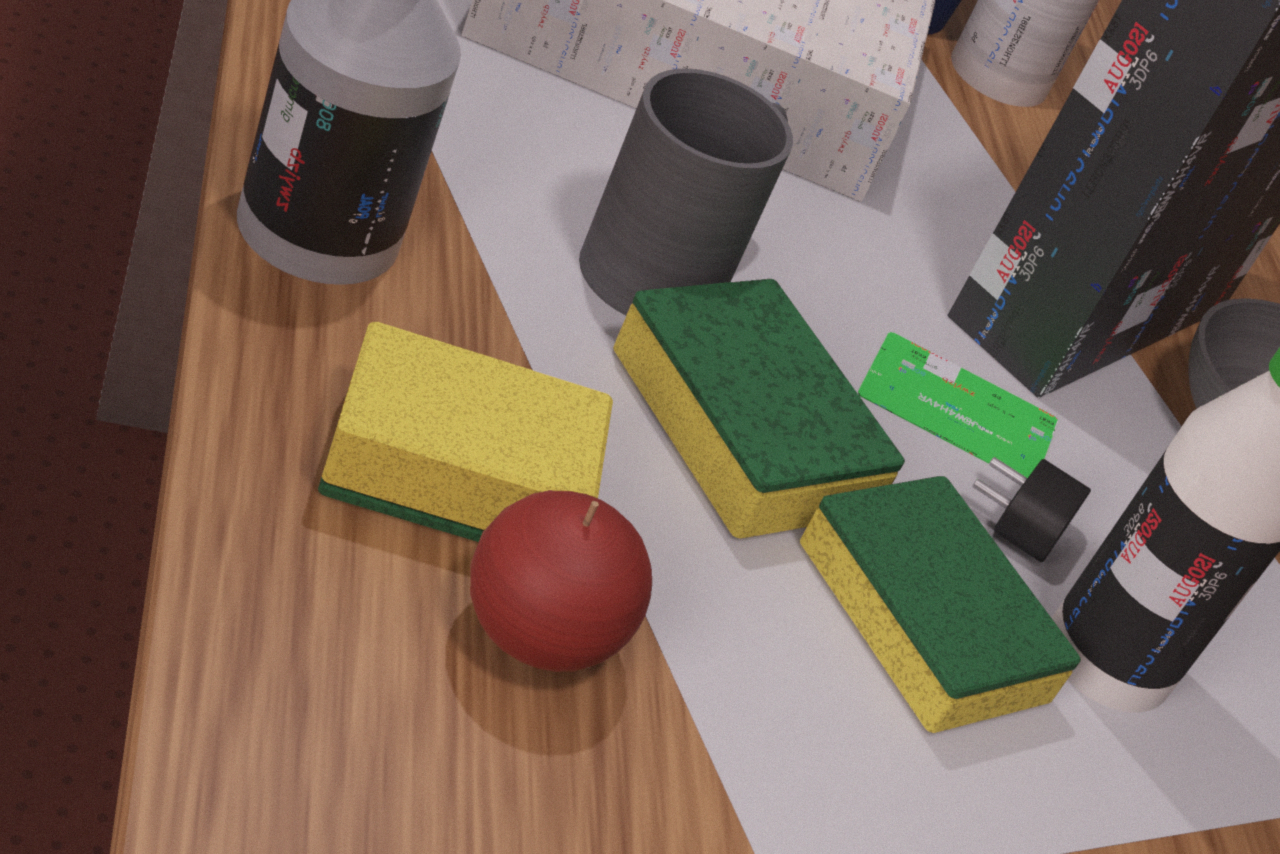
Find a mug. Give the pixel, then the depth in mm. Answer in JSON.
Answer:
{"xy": [682, 190], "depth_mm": 864}

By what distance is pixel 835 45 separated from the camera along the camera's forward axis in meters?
1.007

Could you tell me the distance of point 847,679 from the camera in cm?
79.5

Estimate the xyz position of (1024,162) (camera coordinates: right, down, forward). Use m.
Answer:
(0.201, -0.138, 1.110)

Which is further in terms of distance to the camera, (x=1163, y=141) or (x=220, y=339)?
(x=1163, y=141)

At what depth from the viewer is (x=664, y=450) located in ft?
2.805

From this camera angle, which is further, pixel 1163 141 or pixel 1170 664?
pixel 1163 141

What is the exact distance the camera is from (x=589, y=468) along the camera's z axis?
778 mm

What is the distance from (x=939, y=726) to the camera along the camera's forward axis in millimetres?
785

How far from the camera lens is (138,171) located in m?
1.996

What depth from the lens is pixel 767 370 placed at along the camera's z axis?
2.818ft

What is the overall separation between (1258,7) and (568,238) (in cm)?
30.4

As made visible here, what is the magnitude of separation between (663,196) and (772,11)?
0.604ft

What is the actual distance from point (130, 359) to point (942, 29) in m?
0.798

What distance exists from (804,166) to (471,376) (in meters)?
0.293

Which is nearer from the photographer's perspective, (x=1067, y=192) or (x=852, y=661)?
(x=852, y=661)

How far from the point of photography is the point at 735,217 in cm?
87.7

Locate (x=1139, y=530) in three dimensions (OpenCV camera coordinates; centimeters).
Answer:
(18.6, 3.9, 79.2)
